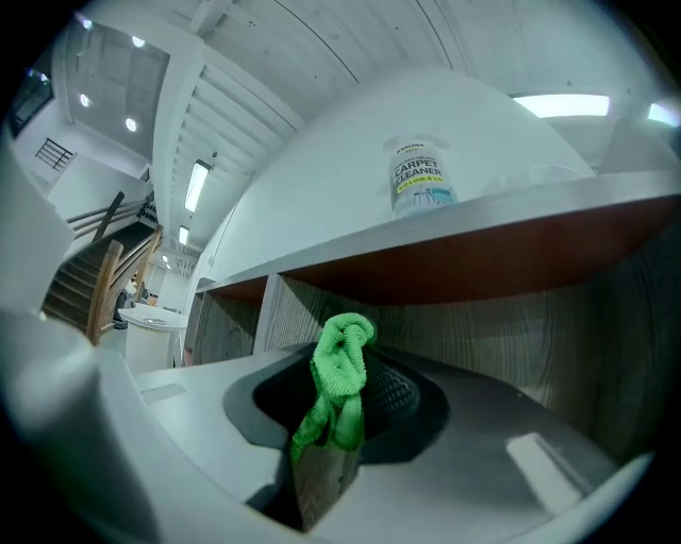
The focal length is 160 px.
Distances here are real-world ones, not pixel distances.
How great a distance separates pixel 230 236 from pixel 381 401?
128.8 cm

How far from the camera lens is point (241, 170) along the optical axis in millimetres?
1786

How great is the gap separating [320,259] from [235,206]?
1.947 metres

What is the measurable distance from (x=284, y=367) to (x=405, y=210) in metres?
0.136

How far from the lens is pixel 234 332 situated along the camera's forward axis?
313mm

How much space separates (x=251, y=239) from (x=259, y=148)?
5.508ft

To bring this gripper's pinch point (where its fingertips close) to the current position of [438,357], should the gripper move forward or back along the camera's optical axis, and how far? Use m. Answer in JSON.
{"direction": "forward", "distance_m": 0.023}

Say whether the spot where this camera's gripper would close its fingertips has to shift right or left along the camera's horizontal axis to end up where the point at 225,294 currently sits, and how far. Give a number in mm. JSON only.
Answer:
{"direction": "left", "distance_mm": 227}

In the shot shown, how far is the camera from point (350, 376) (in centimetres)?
7.5

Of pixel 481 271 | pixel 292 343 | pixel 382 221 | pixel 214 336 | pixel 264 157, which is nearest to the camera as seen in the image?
pixel 481 271

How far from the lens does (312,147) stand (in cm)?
61.2

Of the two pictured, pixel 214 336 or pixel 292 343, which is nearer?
pixel 292 343

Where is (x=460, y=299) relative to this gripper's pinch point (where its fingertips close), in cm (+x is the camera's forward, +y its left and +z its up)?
(1.7, -11.5, 2.4)

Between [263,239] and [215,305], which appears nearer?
[215,305]

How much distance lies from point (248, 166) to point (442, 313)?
2481 millimetres

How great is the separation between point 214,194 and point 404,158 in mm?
3135

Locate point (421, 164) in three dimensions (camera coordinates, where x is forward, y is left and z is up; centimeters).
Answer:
(12.6, -7.6, 9.6)

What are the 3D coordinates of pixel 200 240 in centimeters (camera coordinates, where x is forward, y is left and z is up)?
(349.1, 376.8, 69.9)

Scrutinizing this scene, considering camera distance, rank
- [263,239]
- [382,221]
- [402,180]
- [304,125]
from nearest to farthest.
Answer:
[402,180], [382,221], [263,239], [304,125]

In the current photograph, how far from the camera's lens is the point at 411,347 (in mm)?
150

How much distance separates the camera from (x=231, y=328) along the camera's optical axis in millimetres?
309

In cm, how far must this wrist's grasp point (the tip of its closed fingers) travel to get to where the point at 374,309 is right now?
9.6

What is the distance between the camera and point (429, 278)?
0.082 m

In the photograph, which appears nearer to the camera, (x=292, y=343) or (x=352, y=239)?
(x=352, y=239)

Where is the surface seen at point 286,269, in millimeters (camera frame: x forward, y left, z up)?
(93, 32, -2)

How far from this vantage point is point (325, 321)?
0.410 ft

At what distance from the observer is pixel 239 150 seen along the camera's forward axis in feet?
4.943
